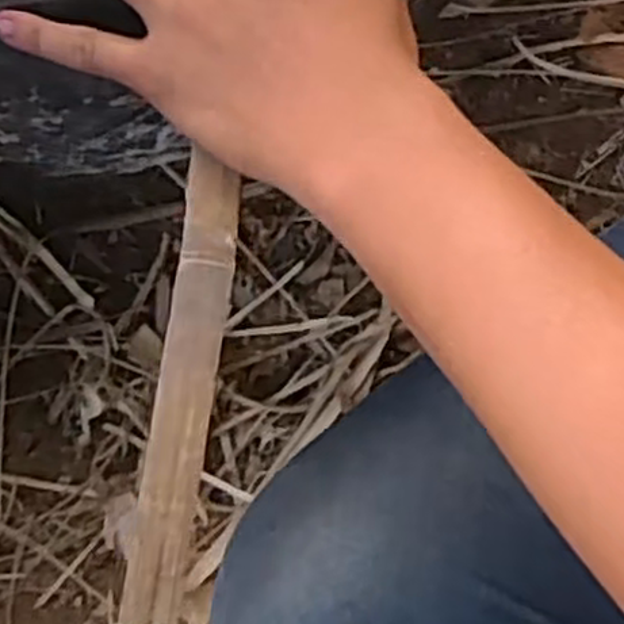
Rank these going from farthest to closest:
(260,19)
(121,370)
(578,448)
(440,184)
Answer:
(121,370) > (260,19) > (440,184) > (578,448)

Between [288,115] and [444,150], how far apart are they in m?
0.05

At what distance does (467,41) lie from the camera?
54.8 centimetres

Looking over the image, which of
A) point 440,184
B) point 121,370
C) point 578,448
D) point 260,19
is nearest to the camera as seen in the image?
point 578,448

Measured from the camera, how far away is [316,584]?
369mm

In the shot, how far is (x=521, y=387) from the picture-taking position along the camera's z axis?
25.0 cm

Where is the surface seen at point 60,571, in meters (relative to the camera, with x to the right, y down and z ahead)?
(-0.126, 0.127, 0.521)

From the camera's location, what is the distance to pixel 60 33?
338mm

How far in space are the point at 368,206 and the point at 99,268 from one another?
0.975 ft

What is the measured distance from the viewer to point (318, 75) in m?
0.30

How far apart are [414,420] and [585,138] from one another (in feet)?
0.77

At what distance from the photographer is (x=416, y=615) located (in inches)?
14.24

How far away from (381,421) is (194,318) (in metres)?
0.10

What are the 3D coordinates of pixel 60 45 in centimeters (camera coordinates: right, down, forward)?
(-8.9, -9.5, 33.8)

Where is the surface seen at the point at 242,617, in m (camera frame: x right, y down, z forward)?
(-0.025, 0.109, 0.378)

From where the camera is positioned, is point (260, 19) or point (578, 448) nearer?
point (578, 448)

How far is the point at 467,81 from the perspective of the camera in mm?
548

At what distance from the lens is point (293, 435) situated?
20.25 inches

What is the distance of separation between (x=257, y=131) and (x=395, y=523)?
158 mm

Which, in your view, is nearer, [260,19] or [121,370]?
[260,19]

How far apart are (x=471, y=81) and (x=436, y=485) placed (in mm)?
264

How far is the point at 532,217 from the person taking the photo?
27.2 centimetres

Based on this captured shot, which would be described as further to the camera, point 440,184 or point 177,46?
point 177,46
